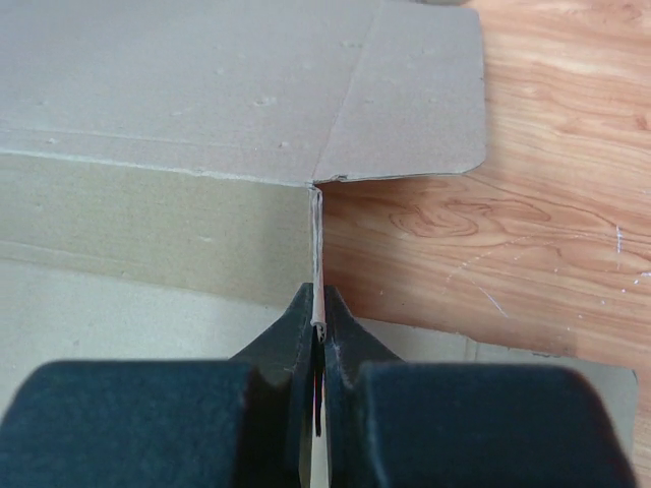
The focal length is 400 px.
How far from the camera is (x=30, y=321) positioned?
210 mm

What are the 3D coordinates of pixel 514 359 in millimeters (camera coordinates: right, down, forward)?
(92, 56, 188)

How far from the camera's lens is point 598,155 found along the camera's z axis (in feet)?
0.70

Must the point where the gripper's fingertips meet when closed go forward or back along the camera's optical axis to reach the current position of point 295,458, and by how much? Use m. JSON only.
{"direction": "back", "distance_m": 0.084}

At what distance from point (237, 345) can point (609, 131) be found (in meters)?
0.23

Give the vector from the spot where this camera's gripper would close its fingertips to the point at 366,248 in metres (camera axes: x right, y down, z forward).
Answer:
(0.030, -0.016, 0.063)

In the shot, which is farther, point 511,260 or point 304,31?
point 304,31

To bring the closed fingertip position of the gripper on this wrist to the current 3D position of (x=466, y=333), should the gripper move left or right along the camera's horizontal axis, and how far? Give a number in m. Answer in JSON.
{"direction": "right", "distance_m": 0.077}

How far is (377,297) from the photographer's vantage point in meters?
0.20

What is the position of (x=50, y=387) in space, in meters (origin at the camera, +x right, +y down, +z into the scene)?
(-0.023, 0.012, 0.033)

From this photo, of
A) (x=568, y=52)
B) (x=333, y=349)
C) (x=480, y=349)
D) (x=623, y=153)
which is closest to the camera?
(x=333, y=349)

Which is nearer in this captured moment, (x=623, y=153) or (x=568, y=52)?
(x=623, y=153)

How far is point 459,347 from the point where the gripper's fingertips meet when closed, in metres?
0.09

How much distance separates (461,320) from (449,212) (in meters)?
0.06

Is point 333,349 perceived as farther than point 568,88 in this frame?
No

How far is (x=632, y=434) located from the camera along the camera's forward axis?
0.17 meters

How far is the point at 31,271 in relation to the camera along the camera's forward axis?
21.9 cm

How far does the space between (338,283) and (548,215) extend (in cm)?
11.6

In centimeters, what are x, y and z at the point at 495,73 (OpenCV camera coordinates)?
(10.3, -10.0, 23.4)

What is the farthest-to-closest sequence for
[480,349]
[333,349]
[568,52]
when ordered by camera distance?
[568,52]
[480,349]
[333,349]

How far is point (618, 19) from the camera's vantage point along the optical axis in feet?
0.77

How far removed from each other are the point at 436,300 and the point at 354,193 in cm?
7.3

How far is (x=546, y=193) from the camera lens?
0.21 metres

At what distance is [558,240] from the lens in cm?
20.2

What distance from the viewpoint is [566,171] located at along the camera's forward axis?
21.2 centimetres

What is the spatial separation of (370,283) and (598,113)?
0.16 metres
